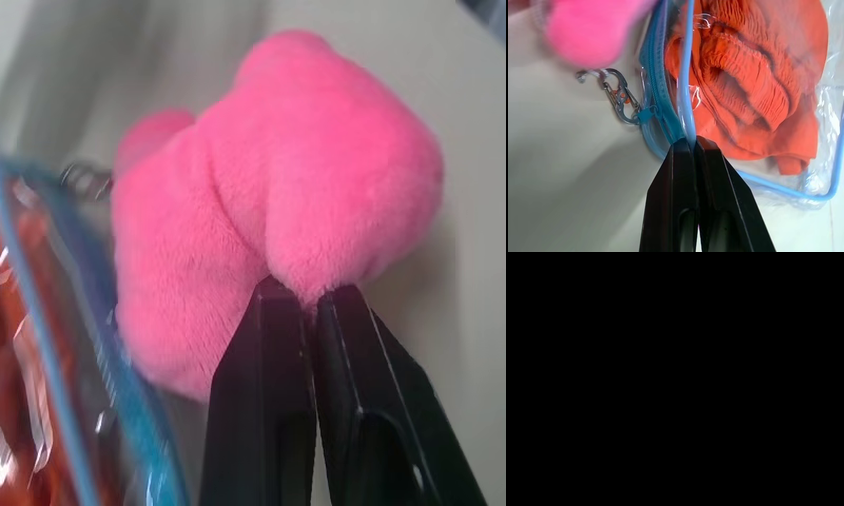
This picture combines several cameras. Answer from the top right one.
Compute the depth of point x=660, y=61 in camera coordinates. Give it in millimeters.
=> about 99 mm
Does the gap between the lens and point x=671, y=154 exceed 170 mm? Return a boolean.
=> false
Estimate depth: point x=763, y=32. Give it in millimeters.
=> about 129 mm
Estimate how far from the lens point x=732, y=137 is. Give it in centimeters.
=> about 13.7 cm
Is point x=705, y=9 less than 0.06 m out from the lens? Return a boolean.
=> false
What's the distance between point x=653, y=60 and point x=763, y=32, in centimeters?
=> about 7.6 cm
